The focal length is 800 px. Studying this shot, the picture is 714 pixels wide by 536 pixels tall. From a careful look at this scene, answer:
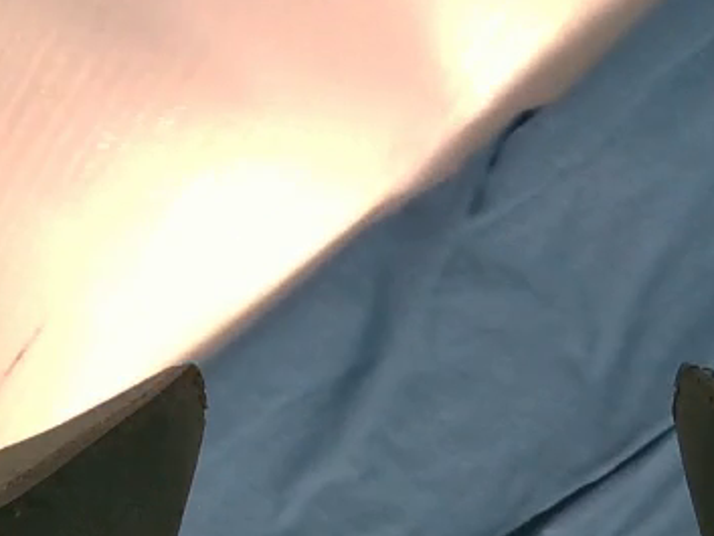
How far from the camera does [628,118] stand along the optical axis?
225 millimetres

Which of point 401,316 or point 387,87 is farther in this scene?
point 401,316

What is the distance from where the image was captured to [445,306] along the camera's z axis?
25.0cm

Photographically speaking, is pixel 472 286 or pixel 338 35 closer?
pixel 338 35

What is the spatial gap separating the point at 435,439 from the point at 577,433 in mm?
53

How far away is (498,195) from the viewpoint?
233 mm

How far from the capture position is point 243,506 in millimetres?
281

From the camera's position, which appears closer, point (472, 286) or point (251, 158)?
point (251, 158)

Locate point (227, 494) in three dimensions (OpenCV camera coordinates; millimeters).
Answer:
(-45, 79, 278)

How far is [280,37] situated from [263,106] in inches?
0.74

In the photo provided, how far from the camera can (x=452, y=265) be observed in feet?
0.798

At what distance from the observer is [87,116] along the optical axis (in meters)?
0.214

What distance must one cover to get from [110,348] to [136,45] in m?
0.093

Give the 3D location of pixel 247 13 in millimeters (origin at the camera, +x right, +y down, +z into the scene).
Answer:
(-28, -64, 205)

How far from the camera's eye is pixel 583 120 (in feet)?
0.737

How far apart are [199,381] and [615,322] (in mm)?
159

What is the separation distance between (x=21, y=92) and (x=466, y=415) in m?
0.167

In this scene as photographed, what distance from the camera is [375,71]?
0.214m

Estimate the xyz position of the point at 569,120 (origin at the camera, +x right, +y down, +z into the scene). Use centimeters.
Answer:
(6.1, -4.3, 22.4)

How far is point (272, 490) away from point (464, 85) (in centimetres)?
15.5

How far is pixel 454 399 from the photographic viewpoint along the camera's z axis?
0.267 m
